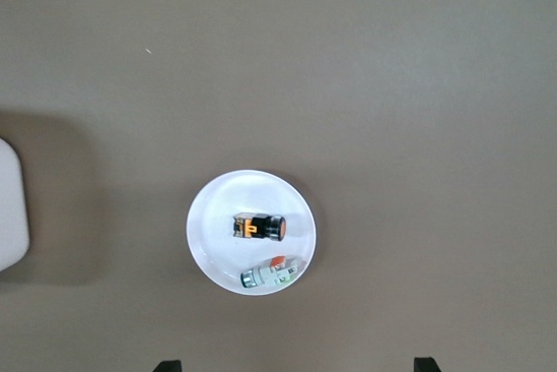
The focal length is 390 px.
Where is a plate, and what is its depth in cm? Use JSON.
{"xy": [223, 256], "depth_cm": 57.9}
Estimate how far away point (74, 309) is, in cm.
61.6
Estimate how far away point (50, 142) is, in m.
0.553
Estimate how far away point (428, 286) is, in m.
0.579
